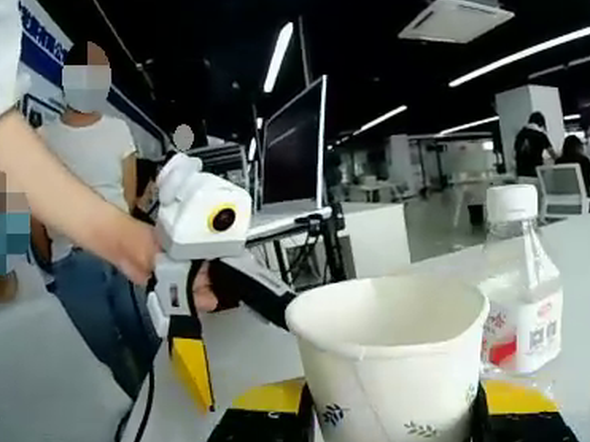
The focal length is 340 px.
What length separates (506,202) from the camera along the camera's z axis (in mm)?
161

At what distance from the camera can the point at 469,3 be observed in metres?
2.291

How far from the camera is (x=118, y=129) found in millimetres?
1041

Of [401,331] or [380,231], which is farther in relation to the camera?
[380,231]

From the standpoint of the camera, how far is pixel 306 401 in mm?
90

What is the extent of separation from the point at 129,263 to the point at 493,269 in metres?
0.296

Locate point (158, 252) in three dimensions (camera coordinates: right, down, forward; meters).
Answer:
(-0.119, 0.024, 0.271)

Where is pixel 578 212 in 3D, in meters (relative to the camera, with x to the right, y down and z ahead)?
(2.296, -0.102, 2.041)

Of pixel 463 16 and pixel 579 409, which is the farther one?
pixel 463 16

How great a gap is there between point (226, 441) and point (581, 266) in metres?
0.589

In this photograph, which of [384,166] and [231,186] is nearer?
[231,186]

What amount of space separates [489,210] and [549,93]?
569.0 centimetres

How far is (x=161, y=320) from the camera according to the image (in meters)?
0.208

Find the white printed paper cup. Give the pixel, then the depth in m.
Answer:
(388, 387), 0.071 m

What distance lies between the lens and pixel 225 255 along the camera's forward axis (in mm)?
295

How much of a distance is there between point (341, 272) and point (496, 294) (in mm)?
587

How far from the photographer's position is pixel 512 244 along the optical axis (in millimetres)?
161

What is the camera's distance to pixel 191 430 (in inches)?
10.35
